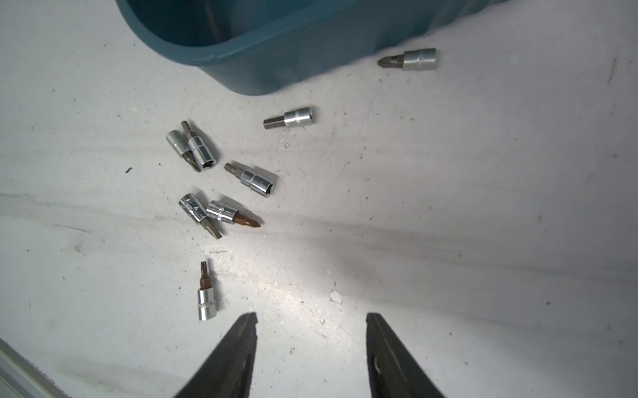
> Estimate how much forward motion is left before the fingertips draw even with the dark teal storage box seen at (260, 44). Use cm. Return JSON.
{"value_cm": 4.8}
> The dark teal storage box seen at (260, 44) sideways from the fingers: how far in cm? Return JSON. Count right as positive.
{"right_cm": -2.3}
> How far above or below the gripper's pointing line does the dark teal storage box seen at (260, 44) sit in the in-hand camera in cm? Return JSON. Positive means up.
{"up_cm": 10.0}
